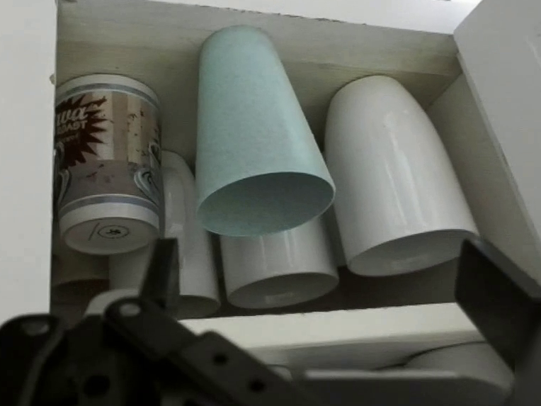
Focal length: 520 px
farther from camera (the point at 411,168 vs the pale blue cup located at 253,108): point at 411,168
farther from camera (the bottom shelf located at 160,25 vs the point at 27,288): bottom shelf located at 160,25
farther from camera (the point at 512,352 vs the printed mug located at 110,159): printed mug located at 110,159
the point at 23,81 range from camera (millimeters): 268
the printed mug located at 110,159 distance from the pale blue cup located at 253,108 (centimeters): 11.0
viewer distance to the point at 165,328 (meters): 0.107
